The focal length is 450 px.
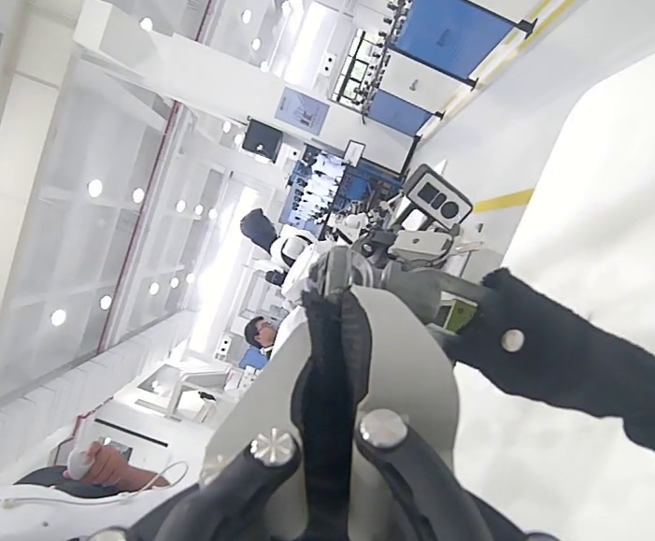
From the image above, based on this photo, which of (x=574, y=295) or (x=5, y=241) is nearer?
(x=574, y=295)

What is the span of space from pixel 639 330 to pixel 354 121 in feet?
19.416

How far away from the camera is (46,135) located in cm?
421.2

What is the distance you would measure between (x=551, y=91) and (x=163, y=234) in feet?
16.479

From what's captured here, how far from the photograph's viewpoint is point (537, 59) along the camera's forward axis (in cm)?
363.0

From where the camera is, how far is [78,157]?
16.398ft

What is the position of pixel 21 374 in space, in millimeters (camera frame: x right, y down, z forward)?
(-3510, 1168, 4912)

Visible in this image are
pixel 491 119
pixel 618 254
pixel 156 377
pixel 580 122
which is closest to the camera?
pixel 618 254

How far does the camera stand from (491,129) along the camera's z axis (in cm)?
402.8

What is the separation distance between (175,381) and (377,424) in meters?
6.332

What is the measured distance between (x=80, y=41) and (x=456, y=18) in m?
3.411

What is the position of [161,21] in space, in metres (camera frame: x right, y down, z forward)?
(-1.903, -2.849, 5.419)

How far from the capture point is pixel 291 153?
6122 mm

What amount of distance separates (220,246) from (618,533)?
248.50 inches

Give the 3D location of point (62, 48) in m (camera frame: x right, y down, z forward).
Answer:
(-2.402, -2.014, 4.211)

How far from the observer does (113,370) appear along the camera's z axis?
570.7 cm

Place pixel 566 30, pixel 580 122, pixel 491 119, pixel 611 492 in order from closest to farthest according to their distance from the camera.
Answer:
pixel 611 492, pixel 580 122, pixel 566 30, pixel 491 119

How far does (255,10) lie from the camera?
6.632 m

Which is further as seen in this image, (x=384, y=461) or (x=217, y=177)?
(x=217, y=177)

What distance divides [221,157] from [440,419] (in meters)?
6.685

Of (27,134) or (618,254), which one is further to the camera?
(27,134)

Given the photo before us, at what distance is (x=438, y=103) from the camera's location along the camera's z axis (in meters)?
5.606

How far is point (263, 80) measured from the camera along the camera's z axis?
5.408m
